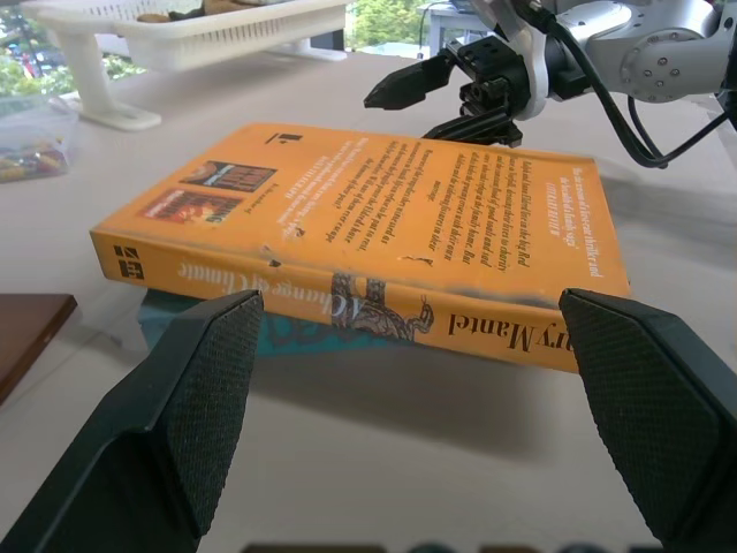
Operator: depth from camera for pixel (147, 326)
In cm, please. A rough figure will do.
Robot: 21 cm
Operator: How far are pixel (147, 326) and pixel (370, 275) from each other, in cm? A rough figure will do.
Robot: 11 cm
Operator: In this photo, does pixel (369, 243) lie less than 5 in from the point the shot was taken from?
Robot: no
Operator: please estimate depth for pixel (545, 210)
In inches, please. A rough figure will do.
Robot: 8 in
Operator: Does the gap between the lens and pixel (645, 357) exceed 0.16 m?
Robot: no
